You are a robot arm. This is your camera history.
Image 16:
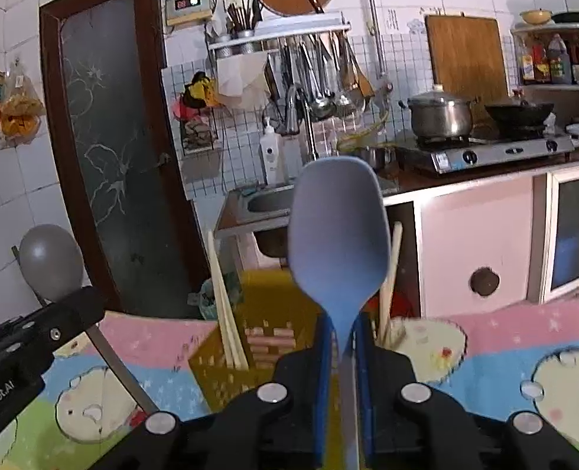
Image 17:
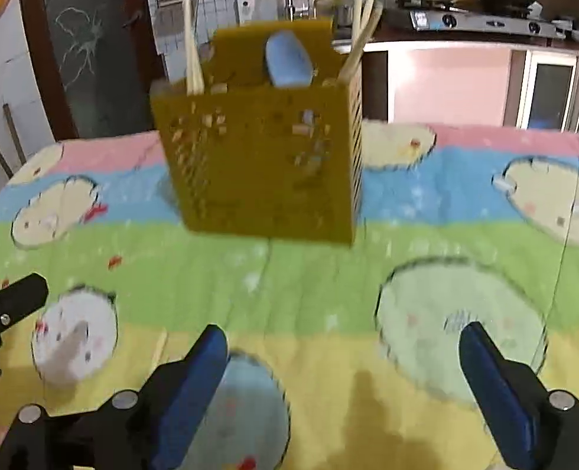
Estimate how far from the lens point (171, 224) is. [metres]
0.33
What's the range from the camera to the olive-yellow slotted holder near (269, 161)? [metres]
0.26
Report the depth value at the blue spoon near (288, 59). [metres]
0.27
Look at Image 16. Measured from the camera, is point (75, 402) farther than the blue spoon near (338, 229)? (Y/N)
Y
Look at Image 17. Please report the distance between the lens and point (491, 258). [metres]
0.24
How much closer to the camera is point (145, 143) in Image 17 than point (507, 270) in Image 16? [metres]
0.79
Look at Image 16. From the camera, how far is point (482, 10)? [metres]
1.41
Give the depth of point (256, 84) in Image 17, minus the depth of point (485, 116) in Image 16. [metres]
-1.13
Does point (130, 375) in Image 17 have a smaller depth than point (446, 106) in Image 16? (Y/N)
Y
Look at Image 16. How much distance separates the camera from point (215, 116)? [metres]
1.49
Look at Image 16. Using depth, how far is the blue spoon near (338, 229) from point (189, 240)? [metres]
1.63
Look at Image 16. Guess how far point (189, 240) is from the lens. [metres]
1.65
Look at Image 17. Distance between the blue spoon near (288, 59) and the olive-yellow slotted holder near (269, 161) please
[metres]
0.09
